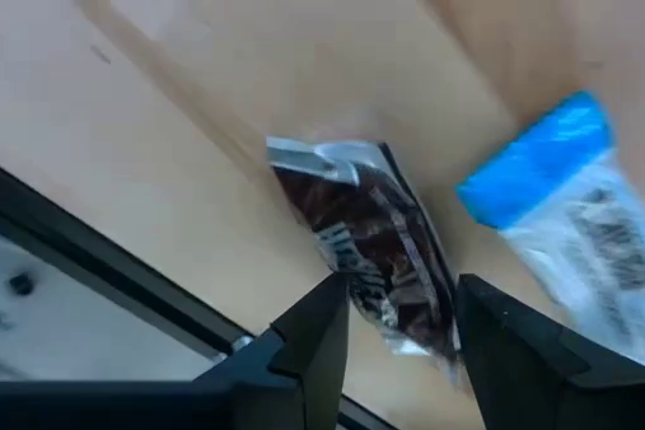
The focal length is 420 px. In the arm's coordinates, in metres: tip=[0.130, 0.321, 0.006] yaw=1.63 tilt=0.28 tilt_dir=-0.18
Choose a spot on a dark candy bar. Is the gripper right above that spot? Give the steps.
Dark candy bar: pixel (382, 260)
Going straight down, the gripper lands at: (413, 297)
Error right in the picture ~ -0.008 m
Error up in the picture ~ 0.013 m
Picture right, in the arm's axes = (cos(yaw), sin(yaw)) = (cos(1.63), sin(1.63)) = (-0.059, 0.998)
Picture up, in the arm's axes = (-sin(yaw), cos(yaw)) = (-0.998, -0.059)
Move = error right * picture right + error up * picture up = -0.008 * (-0.059, 0.998) + 0.013 * (-0.998, -0.059) = (-0.013, -0.009) m
Target = tip + move = (0.130, 0.321) + (-0.013, -0.009) = (0.117, 0.312) m
Distance to move = sqrt((-0.013)**2 + (-0.009)**2) = 0.016 m
Lined up (within 0.02 m)? 0.016 < 0.02, so yes
